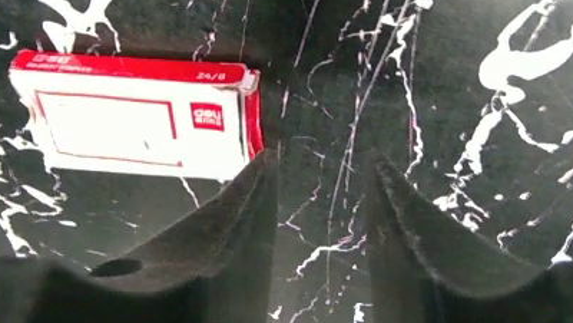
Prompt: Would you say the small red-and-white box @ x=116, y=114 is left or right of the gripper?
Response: Left!

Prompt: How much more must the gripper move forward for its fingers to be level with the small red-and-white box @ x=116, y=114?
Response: 21 mm from the fingertips.

